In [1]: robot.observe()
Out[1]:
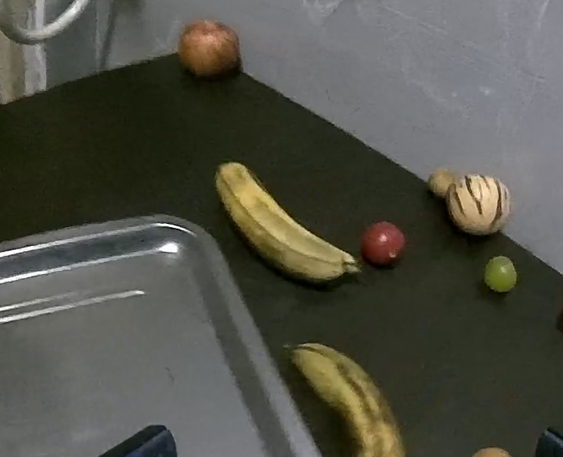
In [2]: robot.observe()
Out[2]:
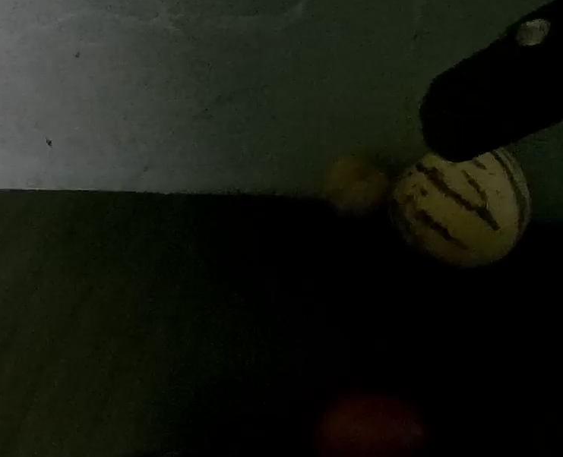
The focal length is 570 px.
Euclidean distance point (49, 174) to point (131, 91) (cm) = 7.2
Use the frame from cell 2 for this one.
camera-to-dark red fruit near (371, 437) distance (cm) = 13.1
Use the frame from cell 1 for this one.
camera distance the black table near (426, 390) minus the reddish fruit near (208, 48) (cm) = -23.1
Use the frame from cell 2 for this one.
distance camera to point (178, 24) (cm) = 21.1
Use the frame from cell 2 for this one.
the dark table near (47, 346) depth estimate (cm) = 19.6
